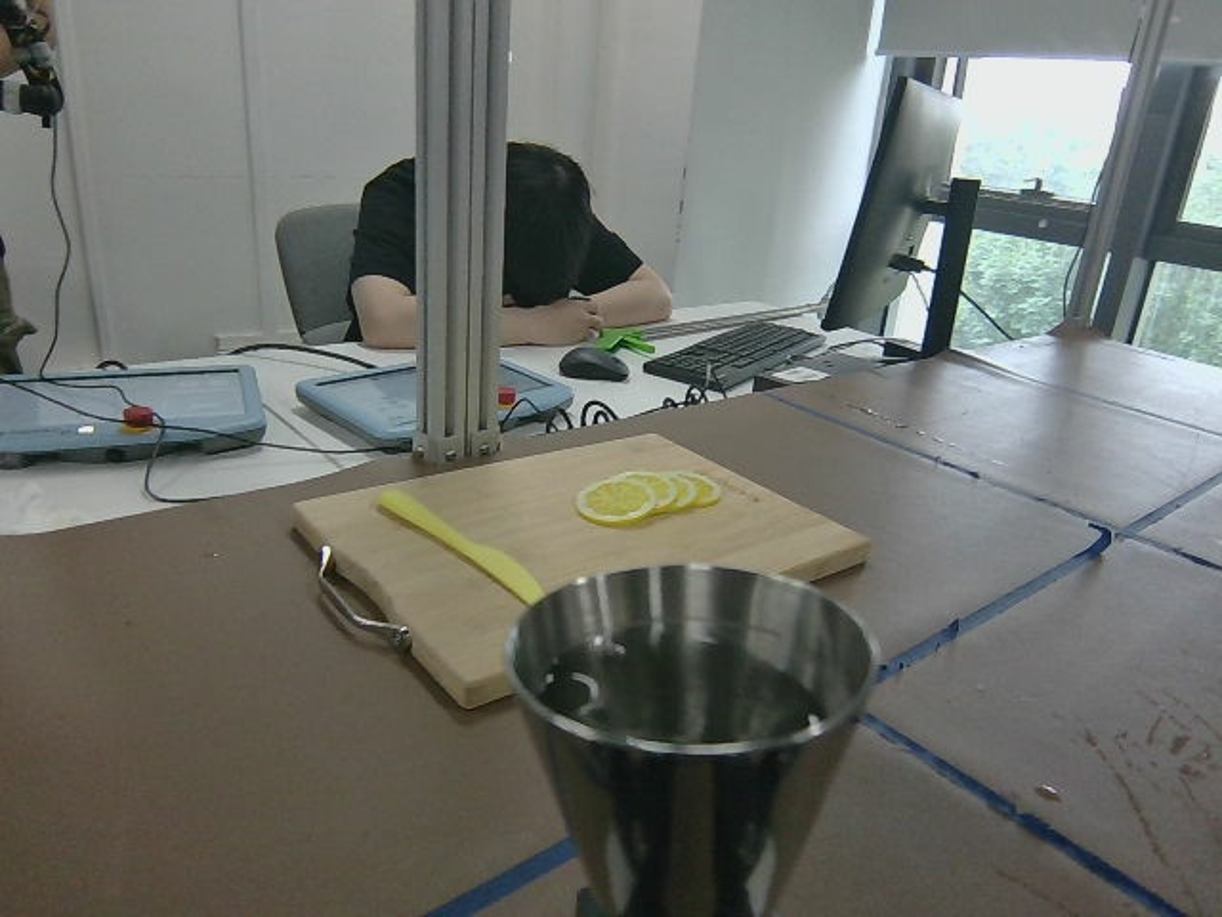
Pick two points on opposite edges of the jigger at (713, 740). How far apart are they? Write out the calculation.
Physical size: about 6.1 cm
Edges: (533, 740), (846, 740)
Size in the image = 846 - 533 = 313 px
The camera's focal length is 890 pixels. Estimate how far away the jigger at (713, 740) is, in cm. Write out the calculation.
Depth = focal length * physical size / size in the image = 890 * 6.1 / 313 = 17.3 cm
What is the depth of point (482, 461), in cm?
72.2
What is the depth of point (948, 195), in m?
1.335
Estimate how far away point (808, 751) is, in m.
0.165
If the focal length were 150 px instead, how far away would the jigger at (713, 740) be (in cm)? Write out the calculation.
Depth = focal length * physical size / size in the image = 150 * 6.1 / 313 = 2.9 cm
